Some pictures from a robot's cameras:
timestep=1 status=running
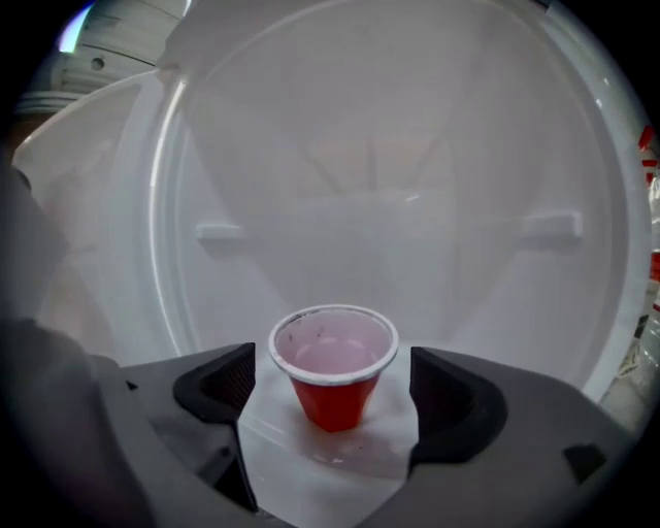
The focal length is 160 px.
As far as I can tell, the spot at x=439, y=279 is 0.165 m from the camera.
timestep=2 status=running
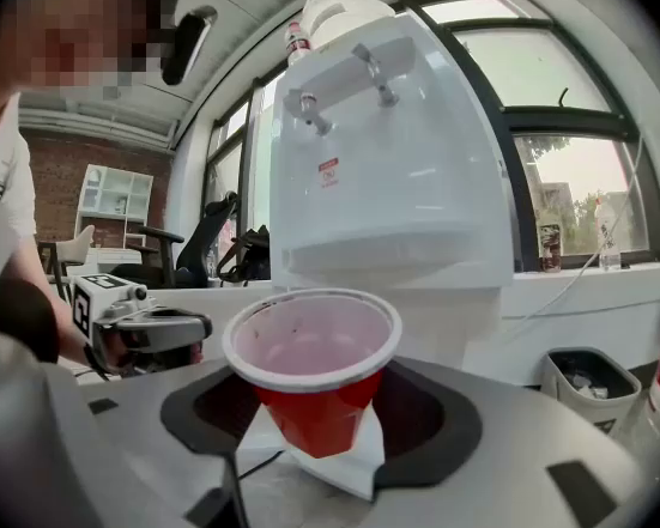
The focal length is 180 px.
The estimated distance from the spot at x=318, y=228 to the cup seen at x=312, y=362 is 0.174 m.
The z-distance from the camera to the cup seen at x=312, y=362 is 0.108 m.
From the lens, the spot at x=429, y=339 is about 0.180 m away.
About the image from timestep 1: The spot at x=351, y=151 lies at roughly 0.173 m from the camera.
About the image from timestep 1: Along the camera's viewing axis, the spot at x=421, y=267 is 0.170 m out.
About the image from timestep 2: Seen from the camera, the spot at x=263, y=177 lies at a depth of 1.307 m.
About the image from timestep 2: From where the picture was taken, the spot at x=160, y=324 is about 0.126 m away.
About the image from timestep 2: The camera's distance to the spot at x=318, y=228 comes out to 0.241 m.
